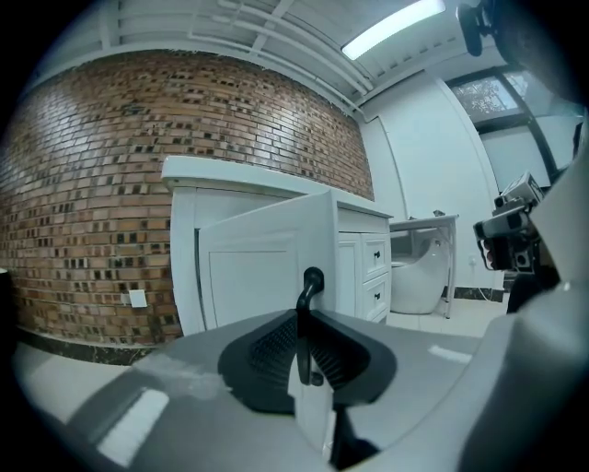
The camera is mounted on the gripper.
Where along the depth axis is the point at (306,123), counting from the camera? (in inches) about 42.8 inches
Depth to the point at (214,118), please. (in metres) about 0.664 metres
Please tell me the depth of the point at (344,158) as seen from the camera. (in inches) about 53.2 inches
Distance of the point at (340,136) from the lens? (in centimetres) about 136.0 centimetres
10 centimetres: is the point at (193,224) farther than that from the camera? yes
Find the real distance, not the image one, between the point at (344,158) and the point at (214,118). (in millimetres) about 1263 millimetres
